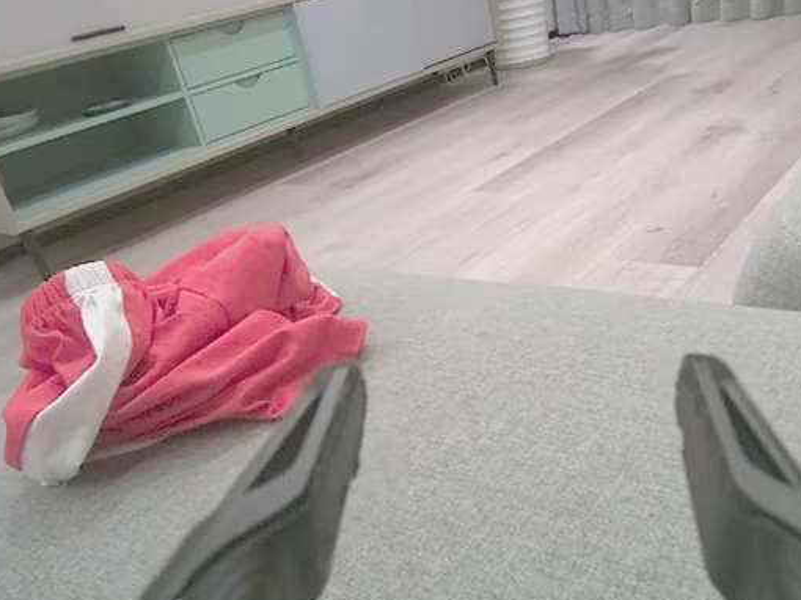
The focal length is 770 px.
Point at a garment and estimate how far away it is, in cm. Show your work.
Position in the image: (176, 351)
Opposite edges: (19, 388), (335, 295)
Size in the image = √((335 − 19)² + (388 − 295)²) = 329 px
Physical size ≈ 17.3 cm
Depth = focal length × physical size ÷ size in the image = 770 × 17.3 ÷ 329 = 40.5 cm
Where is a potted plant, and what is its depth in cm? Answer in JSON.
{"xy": [526, 21], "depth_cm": 342.1}
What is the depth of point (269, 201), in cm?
219.1
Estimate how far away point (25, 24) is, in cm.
206.2
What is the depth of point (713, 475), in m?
0.088
